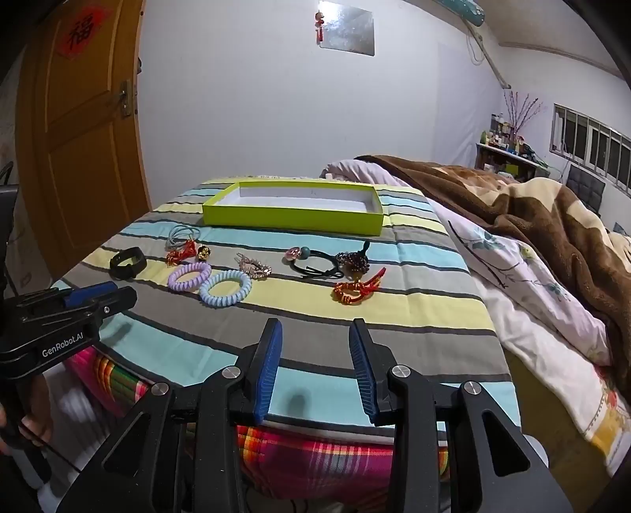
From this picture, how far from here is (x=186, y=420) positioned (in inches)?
2.43

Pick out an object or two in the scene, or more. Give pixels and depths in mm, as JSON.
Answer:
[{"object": "green box", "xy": [292, 220], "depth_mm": 338}, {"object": "blue coil", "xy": [224, 293], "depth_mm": 229}]

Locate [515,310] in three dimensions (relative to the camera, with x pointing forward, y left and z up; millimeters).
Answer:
(347, -395, -90)

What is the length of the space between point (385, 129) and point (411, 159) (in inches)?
13.91

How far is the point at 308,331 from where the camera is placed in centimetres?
19.3

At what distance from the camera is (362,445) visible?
111 millimetres

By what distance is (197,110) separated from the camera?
40.89 inches

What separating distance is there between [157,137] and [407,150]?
170.9 centimetres

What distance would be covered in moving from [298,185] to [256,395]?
43.6 cm

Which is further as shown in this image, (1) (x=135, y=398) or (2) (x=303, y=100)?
(2) (x=303, y=100)

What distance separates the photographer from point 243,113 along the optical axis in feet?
3.751

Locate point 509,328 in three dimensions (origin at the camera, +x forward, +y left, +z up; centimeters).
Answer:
(32.9, -36.1, -11.8)

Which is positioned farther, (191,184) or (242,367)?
(191,184)

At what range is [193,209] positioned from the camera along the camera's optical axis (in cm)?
42.7

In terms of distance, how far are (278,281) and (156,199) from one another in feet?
4.622

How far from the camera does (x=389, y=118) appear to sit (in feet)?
4.680

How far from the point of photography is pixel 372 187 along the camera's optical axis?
1.431ft

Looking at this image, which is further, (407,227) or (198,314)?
(407,227)
